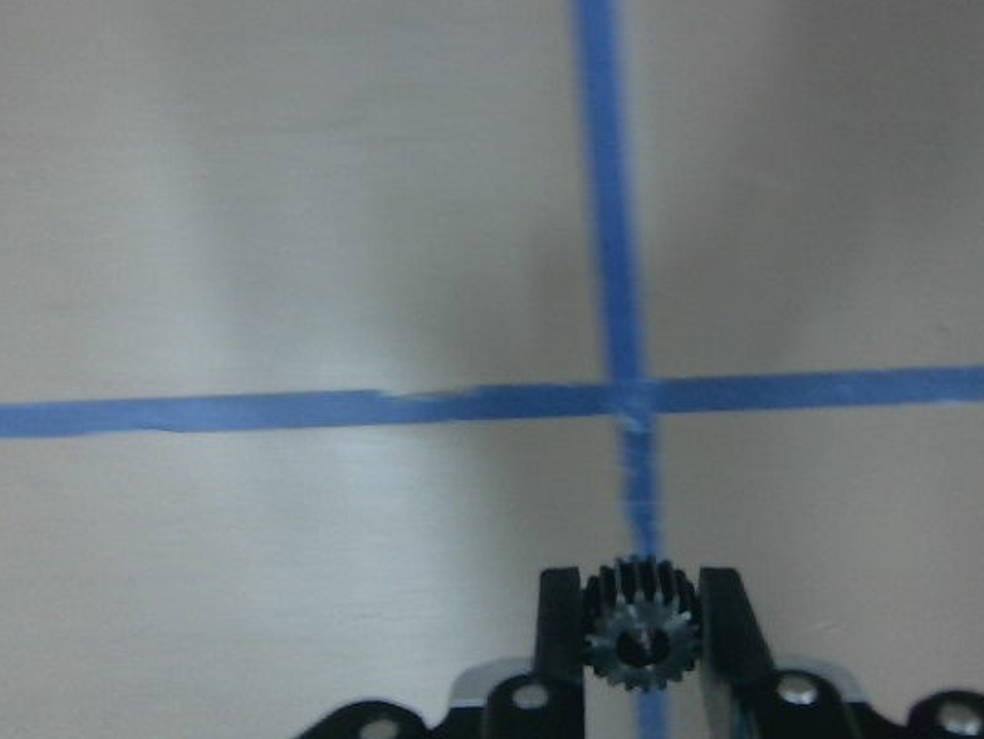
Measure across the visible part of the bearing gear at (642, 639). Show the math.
Real size ≈ 2.2 cm
Opposite edges: (642, 560), (642, 688)
Apparent size = 688 - 560 = 128 px
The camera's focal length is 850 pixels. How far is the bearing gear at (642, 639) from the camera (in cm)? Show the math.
Distance = focal length * real size / apparent size = 850 * 2.2 / 128 = 14.6 cm
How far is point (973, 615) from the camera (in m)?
0.24
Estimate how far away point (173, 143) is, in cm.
20.2
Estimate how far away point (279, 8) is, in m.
0.19
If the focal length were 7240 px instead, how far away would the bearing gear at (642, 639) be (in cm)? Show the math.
Distance = focal length * real size / apparent size = 7240 * 2.2 / 128 = 124.4 cm
